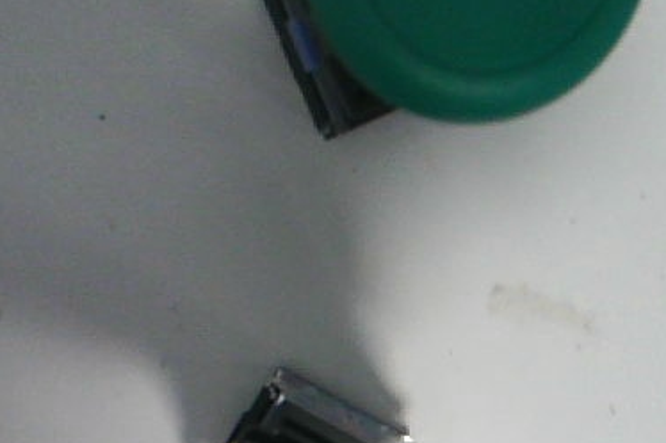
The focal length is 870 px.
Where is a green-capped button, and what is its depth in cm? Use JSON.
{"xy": [451, 34], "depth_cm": 10.1}
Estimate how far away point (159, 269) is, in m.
0.176
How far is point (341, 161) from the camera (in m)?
0.176
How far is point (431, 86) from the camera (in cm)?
10.2
